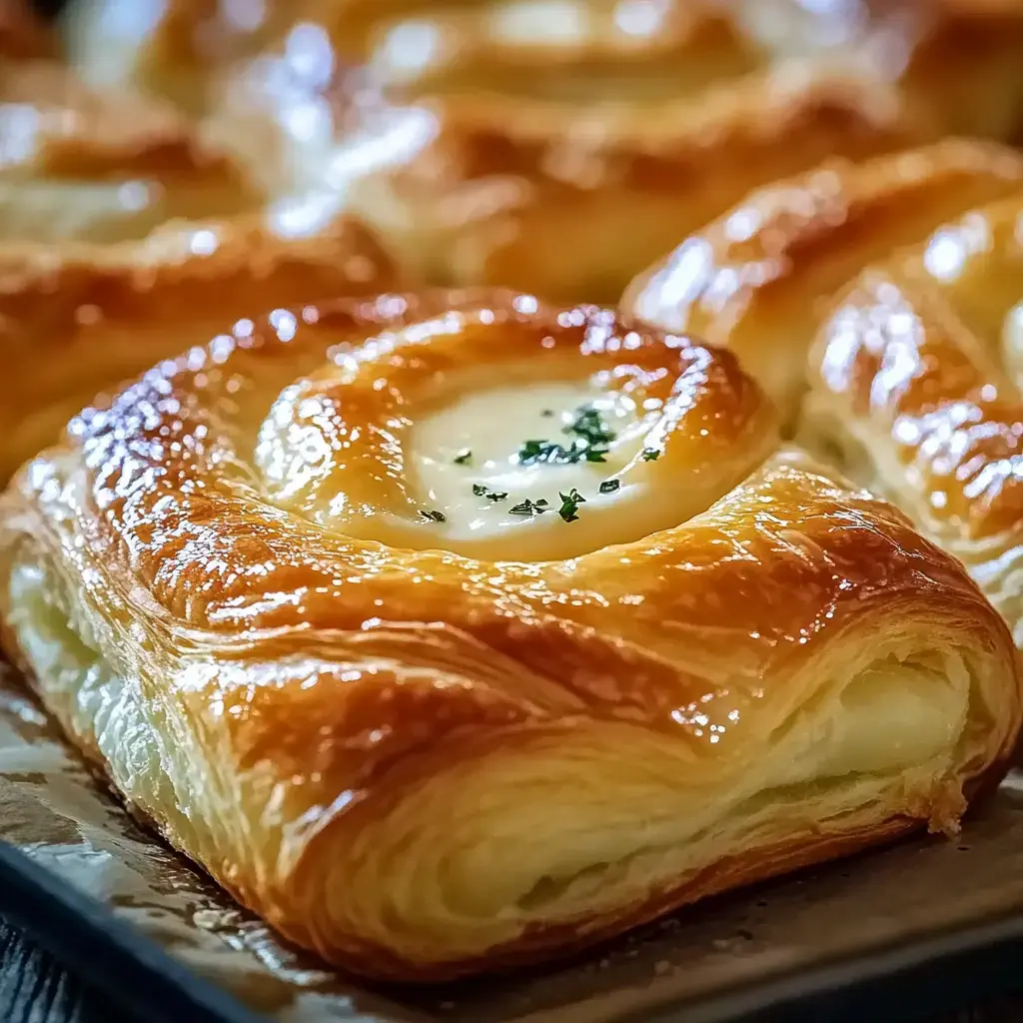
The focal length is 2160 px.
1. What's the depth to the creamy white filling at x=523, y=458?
227 millimeters
